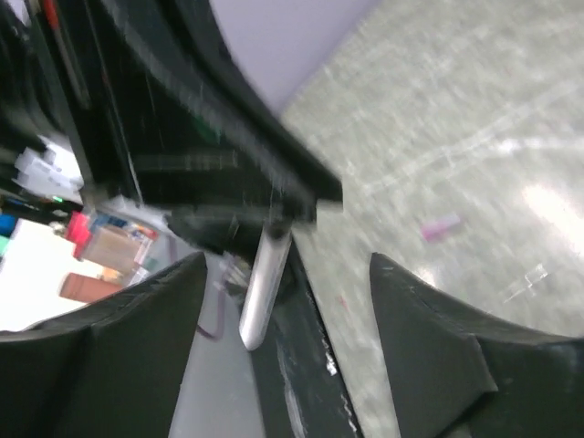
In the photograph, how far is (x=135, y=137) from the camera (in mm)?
149

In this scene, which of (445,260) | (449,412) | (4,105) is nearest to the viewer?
(449,412)

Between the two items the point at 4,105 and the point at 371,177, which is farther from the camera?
the point at 371,177

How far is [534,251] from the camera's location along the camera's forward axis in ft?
0.937

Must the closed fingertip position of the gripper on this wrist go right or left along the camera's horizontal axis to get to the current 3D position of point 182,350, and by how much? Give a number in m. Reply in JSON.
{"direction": "left", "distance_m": 0.035}

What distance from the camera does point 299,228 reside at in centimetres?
51.0

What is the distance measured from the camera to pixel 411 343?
9.4cm

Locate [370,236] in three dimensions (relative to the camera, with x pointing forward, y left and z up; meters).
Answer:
(0.412, -0.082, -0.022)

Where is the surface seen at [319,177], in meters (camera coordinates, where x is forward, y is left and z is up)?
(0.143, -0.008, 0.016)

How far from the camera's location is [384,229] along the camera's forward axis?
1.315 feet

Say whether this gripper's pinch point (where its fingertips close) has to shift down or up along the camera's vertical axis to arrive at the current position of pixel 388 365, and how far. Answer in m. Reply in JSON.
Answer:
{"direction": "down", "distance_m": 0.031}

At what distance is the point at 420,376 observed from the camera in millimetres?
88

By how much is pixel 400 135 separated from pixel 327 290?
209 mm

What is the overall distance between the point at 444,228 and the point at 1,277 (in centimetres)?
220.3

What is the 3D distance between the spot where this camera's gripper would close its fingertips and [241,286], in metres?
0.409

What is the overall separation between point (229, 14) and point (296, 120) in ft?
0.659

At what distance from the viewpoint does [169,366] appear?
0.359ft

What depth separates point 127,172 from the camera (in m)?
0.158

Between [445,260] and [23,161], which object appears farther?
[445,260]

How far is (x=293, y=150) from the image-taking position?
142 millimetres

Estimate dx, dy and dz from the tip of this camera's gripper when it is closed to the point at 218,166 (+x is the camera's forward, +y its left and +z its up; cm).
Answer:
(0.0, 2.8, 4.0)

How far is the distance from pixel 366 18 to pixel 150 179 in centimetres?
57.8

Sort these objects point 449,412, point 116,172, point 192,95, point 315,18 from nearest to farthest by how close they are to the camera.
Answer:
point 449,412, point 192,95, point 116,172, point 315,18

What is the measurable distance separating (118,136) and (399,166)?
33.5cm

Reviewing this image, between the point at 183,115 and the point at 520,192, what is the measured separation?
0.293 m

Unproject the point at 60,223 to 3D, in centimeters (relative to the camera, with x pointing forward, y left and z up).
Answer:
(127.4, 85.6, -2.1)

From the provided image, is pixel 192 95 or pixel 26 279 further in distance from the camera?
pixel 26 279
